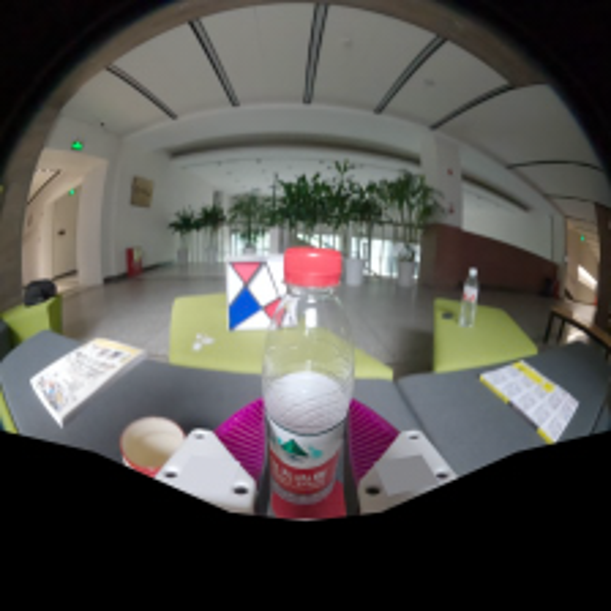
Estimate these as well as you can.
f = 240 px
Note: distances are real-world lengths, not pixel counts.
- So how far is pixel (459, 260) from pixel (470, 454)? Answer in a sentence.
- That's roughly 15.2 ft.
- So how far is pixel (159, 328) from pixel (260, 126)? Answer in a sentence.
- That's roughly 13.8 ft.
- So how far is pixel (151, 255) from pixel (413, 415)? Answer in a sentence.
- That's roughly 20.4 ft.
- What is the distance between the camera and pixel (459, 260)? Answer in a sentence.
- The depth is 12.6 ft.
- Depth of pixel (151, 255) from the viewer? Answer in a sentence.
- It's roughly 16.0 ft from the lens.
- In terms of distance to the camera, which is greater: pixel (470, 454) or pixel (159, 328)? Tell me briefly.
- Pixel (159, 328), by depth.
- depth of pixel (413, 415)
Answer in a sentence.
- I'd estimate 1.2 ft.
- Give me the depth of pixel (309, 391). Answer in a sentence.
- I'd estimate 0.5 ft.
